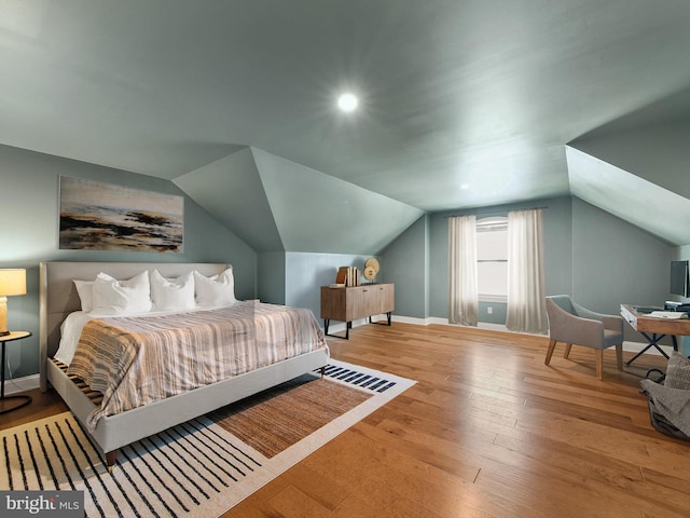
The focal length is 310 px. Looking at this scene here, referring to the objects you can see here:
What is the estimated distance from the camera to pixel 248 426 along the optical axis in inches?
88.0

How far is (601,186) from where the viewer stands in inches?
131

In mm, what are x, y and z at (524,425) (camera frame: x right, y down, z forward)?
(1328, 1232, 2262)

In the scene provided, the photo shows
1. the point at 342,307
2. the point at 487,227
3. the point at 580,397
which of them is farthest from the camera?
the point at 487,227

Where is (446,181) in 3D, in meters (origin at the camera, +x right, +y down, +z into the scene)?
(1.33, -1.01, 4.00)

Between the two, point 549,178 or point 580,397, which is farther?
point 549,178

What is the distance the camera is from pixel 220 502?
152cm

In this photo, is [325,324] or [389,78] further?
[325,324]

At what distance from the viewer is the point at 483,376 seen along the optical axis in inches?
128

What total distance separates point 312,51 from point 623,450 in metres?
3.06

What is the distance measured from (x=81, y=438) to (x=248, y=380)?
1105mm

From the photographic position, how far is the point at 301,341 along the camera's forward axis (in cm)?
299

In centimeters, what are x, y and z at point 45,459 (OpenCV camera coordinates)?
(-180, 120, 184)

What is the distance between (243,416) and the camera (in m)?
2.40

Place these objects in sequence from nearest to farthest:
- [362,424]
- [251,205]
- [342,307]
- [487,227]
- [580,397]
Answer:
1. [362,424]
2. [580,397]
3. [251,205]
4. [342,307]
5. [487,227]

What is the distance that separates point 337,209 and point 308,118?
2056 mm

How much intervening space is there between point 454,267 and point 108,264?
17.0ft

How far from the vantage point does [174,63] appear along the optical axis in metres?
1.71

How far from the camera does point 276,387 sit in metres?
2.95

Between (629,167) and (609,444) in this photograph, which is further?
(629,167)

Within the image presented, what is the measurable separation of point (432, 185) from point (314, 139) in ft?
6.68

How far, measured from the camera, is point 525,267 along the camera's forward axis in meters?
5.01

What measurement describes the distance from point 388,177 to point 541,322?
11.4 ft
